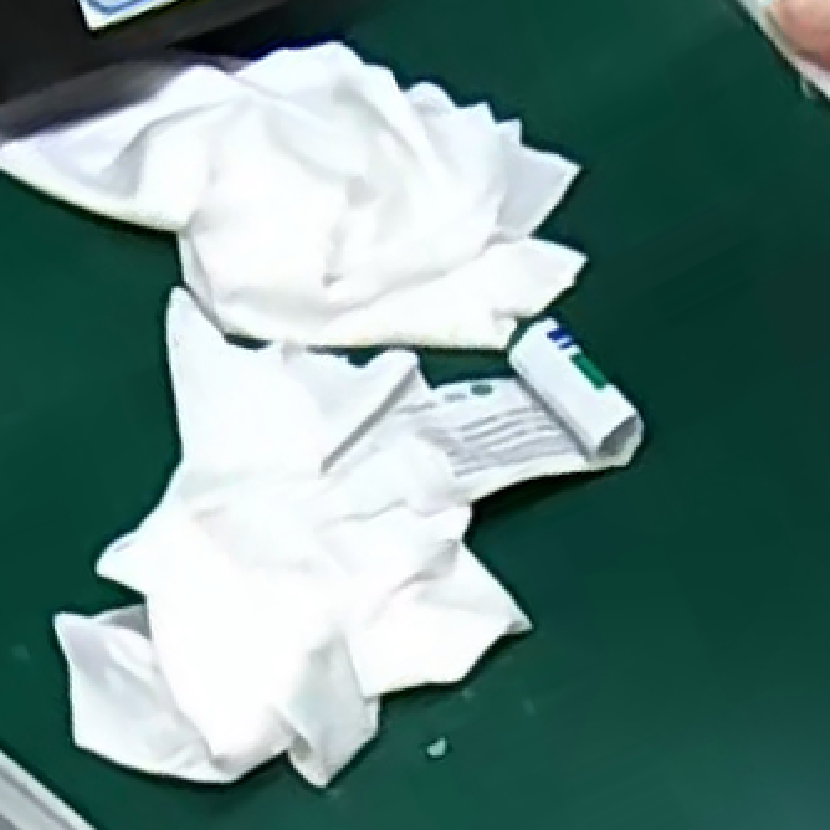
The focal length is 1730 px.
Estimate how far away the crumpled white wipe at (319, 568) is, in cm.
44.6
